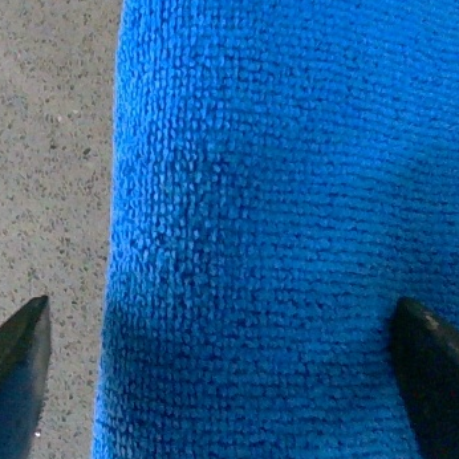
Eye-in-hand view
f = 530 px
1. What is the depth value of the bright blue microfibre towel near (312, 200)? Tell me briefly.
The depth is 0.097 m.
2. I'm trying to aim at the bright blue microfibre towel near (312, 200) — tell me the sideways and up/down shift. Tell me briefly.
0.018 m right and 0.022 m up.
